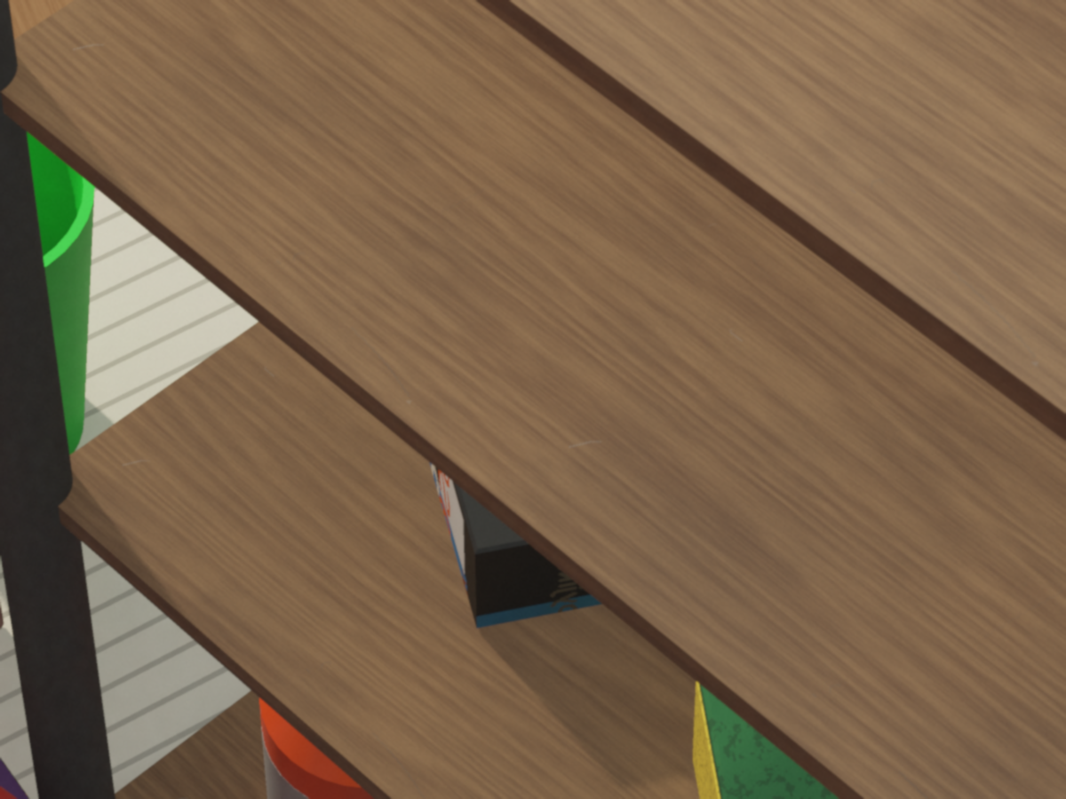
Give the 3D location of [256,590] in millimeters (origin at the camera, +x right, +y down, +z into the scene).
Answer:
(-64, 44, 1028)

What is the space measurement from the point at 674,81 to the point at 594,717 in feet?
0.952

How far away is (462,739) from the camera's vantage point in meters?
1.001

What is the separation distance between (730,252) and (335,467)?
17.5cm

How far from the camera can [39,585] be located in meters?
1.063

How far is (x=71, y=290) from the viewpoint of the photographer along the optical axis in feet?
3.869

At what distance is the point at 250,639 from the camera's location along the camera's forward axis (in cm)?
101.9

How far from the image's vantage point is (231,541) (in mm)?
1037

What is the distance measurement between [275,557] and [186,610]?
0.025 meters

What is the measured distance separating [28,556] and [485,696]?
121 mm

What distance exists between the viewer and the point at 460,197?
36.05 inches

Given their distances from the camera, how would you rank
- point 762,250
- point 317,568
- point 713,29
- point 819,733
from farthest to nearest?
point 317,568 → point 762,250 → point 819,733 → point 713,29

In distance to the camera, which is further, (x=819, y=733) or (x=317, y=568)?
(x=317, y=568)

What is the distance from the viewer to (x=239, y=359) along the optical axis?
3.517ft

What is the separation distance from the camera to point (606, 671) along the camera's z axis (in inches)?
39.88

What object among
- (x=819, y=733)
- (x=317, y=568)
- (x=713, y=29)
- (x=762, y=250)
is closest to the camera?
(x=713, y=29)

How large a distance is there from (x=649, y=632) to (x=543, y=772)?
0.153m

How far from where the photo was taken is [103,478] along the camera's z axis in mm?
1049

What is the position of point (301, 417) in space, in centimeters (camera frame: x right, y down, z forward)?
(-5.5, 0.4, 106.0)

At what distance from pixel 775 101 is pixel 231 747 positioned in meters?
0.469

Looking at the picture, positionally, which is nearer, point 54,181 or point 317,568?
point 317,568

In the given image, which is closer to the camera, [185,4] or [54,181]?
[185,4]

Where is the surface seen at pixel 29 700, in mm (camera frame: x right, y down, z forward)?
(-124, 74, 1104)
